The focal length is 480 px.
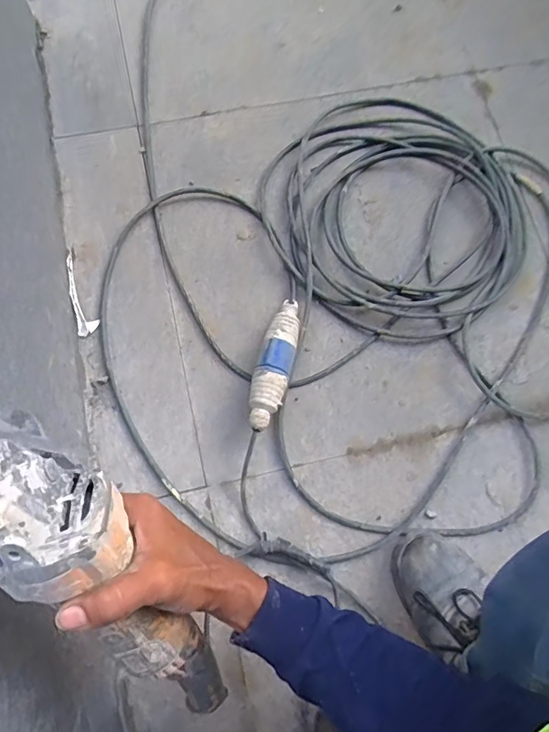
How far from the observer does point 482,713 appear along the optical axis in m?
0.33

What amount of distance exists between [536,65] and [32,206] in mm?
822

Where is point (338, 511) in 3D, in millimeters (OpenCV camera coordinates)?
(89, 202, 669)

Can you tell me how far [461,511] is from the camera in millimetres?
674

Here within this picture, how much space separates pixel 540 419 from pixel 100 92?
33.90 inches

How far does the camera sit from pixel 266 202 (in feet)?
2.49

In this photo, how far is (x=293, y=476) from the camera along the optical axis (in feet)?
2.21

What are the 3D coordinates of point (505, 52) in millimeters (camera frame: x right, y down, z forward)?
(401, -543, 839)

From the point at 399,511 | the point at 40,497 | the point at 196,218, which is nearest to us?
the point at 40,497

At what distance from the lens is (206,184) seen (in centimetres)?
77.5

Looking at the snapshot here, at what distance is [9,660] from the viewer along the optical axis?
1.236 feet

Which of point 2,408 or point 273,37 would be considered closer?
point 2,408

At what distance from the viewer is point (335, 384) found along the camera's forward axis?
2.332 ft

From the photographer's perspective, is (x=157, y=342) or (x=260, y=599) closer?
(x=260, y=599)

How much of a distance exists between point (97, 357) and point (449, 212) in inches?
22.92

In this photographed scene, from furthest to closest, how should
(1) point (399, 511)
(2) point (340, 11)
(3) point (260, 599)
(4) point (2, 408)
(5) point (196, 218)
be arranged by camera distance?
(2) point (340, 11), (5) point (196, 218), (1) point (399, 511), (4) point (2, 408), (3) point (260, 599)

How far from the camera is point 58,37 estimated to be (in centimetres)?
81.8

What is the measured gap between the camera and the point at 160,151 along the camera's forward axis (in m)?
0.78

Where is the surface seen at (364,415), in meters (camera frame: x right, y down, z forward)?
(0.131, 0.072, 0.705)

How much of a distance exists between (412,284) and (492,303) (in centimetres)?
12.4

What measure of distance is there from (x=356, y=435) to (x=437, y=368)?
15.5cm

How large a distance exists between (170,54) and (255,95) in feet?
0.55

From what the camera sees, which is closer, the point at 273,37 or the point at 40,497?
the point at 40,497
